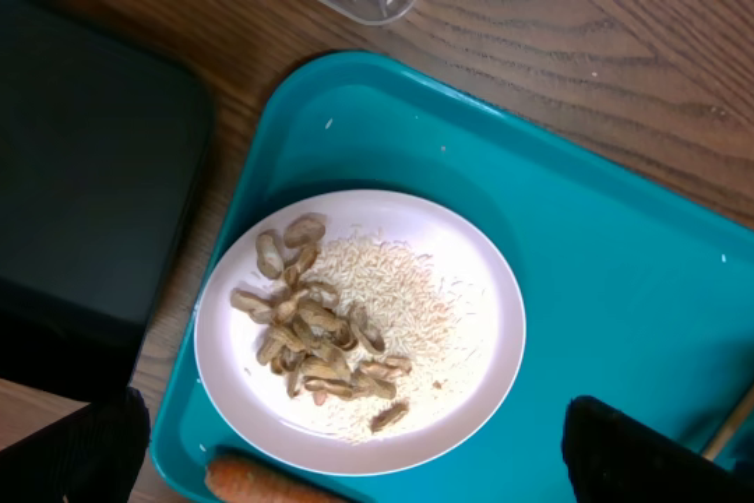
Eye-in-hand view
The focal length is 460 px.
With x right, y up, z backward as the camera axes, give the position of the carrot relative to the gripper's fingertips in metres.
(-0.074, -0.114, -0.197)
